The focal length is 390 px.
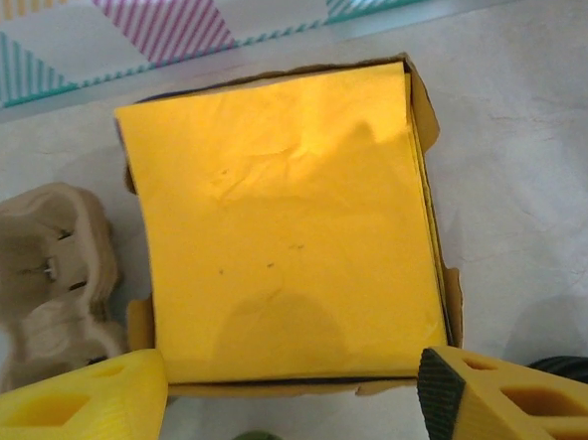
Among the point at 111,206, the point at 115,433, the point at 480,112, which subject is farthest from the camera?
the point at 111,206

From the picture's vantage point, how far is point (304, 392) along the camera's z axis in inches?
9.21

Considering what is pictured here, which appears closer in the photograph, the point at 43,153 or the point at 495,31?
the point at 495,31

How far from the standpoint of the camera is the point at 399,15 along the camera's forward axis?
33.6 centimetres

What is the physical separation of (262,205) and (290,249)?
1.48 inches

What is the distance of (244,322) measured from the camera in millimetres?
270

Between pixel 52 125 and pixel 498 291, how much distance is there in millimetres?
421

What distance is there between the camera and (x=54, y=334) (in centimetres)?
26.8

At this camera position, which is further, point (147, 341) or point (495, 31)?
point (495, 31)

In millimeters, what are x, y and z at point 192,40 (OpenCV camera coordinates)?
(-92, -163, 352)

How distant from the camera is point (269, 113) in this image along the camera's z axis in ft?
0.883

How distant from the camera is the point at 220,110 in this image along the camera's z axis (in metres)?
0.270

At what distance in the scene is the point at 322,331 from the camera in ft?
0.845

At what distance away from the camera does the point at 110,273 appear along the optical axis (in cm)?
28.4

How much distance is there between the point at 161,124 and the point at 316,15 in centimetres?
17.5

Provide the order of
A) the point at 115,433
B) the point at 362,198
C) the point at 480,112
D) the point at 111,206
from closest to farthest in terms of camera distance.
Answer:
1. the point at 115,433
2. the point at 362,198
3. the point at 480,112
4. the point at 111,206

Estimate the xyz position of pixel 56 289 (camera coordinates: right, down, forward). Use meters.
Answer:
(-0.198, 0.058, 0.320)

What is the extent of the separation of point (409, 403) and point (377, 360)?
0.194ft

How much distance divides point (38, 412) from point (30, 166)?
1.252 ft

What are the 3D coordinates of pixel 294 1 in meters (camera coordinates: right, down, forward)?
(0.000, -0.182, 0.324)

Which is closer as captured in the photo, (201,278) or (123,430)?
(123,430)

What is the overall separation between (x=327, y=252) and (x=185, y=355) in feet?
0.403

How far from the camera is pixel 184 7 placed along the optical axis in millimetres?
315
